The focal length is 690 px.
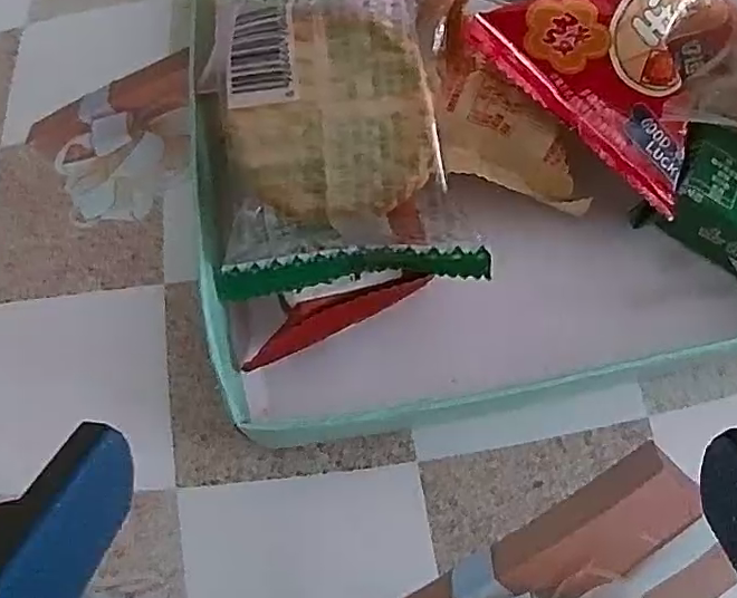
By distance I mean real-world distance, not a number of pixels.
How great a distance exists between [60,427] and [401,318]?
106mm

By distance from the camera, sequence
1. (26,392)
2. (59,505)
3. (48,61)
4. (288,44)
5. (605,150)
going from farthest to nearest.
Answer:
(48,61)
(26,392)
(605,150)
(288,44)
(59,505)

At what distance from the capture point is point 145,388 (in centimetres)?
19.1

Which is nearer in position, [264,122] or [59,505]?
[59,505]

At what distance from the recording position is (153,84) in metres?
0.229

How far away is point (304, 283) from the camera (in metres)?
0.169

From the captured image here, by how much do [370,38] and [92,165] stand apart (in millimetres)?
124

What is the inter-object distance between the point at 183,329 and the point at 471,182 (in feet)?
0.321

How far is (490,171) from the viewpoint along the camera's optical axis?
0.180 metres

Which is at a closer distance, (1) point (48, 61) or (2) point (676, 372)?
(2) point (676, 372)

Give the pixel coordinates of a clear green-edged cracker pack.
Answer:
(333, 99)

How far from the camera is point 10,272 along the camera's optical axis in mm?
205

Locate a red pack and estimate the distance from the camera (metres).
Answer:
(611, 65), 0.157 metres

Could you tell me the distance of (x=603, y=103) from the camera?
16.8cm

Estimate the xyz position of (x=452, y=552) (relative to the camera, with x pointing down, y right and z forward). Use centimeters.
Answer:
(6.7, 2.1, 17.1)

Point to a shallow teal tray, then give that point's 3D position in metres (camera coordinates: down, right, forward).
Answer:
[566, 316], at (0.006, 0.057, 0.192)

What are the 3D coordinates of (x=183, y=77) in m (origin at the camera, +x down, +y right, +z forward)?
(-0.078, -0.067, 0.230)

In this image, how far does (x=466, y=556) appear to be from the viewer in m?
0.170

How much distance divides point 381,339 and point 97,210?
0.103 meters

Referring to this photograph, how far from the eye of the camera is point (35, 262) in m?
0.206
